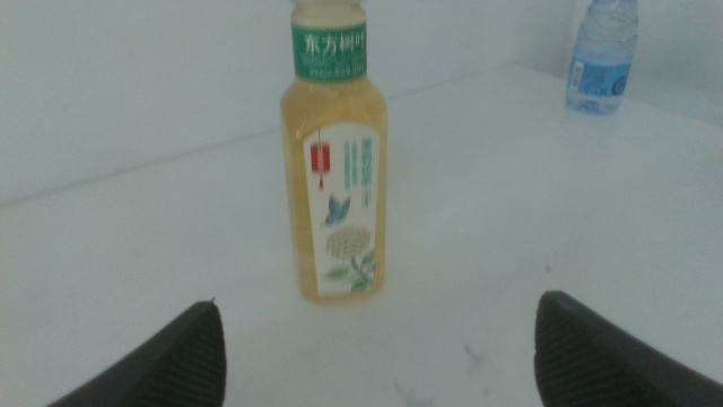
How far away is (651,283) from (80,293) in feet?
1.310

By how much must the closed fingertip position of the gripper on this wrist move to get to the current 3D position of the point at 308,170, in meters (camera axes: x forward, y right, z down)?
(0.167, -0.034, -0.050)

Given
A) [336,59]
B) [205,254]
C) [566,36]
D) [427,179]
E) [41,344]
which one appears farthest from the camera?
[566,36]

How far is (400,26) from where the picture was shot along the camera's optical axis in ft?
2.073

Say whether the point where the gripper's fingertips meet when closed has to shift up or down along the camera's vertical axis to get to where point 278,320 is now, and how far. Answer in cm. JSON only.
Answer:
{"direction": "down", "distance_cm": 4.6}

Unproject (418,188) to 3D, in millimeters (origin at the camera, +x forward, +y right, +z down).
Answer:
(481, 53, -14)

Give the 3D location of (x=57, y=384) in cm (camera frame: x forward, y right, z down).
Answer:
(29.5, -17.5, 10.4)

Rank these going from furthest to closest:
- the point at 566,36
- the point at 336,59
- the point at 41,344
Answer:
the point at 566,36, the point at 41,344, the point at 336,59

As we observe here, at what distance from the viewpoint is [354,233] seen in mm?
315

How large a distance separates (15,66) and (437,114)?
431mm

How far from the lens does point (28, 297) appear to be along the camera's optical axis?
356mm

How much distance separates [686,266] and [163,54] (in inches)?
18.79

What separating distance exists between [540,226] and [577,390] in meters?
0.345

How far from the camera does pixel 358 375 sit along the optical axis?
0.299 metres

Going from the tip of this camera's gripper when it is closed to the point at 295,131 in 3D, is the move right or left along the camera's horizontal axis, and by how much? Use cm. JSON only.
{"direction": "left", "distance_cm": 4.0}

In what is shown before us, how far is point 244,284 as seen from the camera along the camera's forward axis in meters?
0.367

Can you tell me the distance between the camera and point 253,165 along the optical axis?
0.514 meters

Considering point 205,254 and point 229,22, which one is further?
point 229,22

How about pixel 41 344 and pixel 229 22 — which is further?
pixel 229 22

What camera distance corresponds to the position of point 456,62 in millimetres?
715

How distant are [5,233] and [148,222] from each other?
114 mm

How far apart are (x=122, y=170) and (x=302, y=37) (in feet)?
1.102

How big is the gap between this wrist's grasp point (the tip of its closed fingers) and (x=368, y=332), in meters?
0.214

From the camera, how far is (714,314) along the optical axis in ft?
1.087

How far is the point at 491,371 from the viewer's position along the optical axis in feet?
0.978

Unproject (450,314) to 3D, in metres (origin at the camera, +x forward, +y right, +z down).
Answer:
(0.339, 0.058, 0.074)

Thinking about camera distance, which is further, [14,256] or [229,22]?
[229,22]
